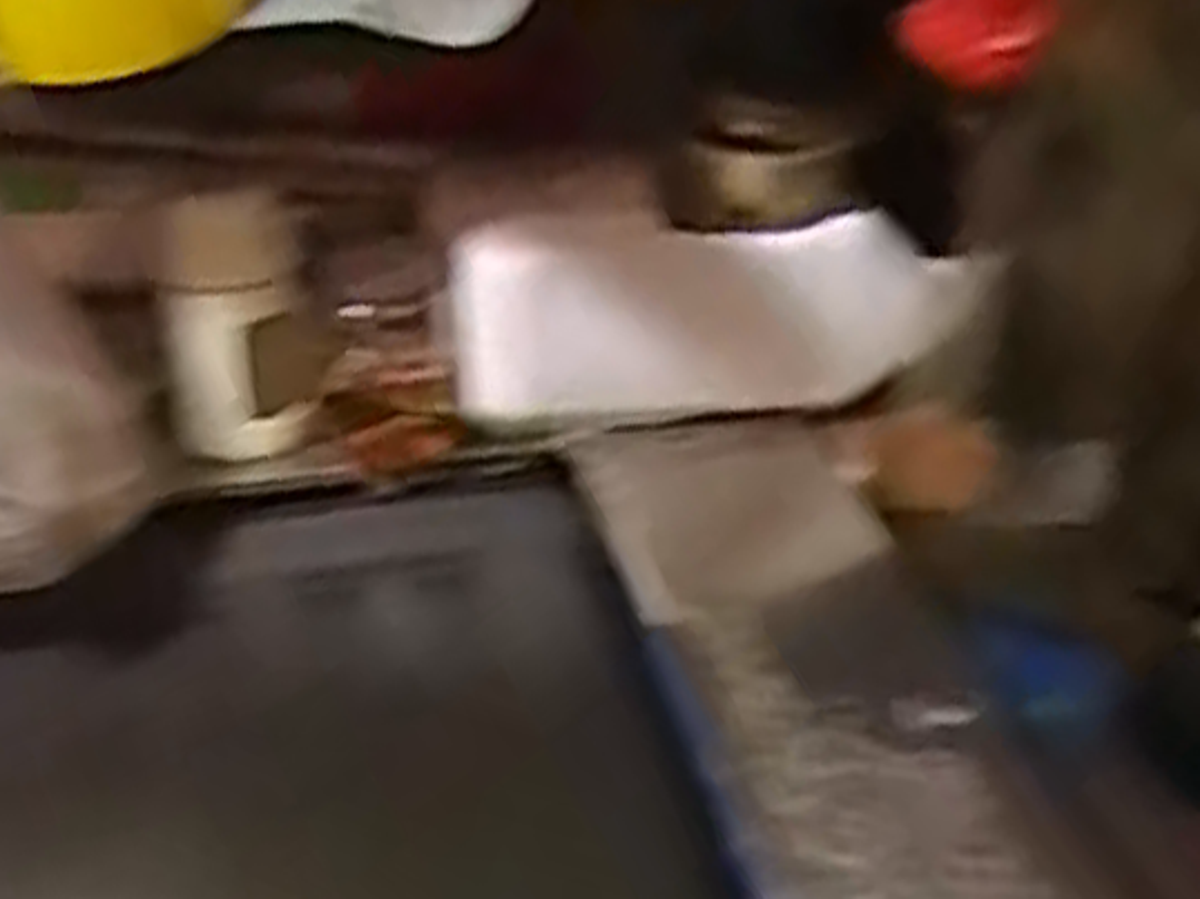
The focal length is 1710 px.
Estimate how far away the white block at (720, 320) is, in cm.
95.5
